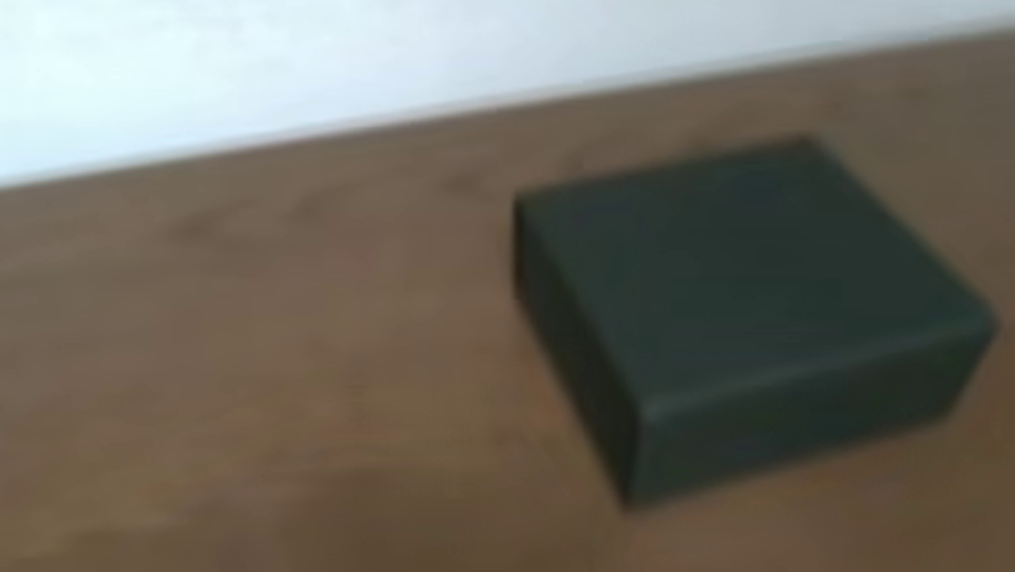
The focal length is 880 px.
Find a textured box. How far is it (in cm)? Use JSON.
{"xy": [762, 330], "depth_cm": 43.1}
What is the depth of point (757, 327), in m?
0.432
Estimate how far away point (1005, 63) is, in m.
0.791
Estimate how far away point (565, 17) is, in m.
0.737
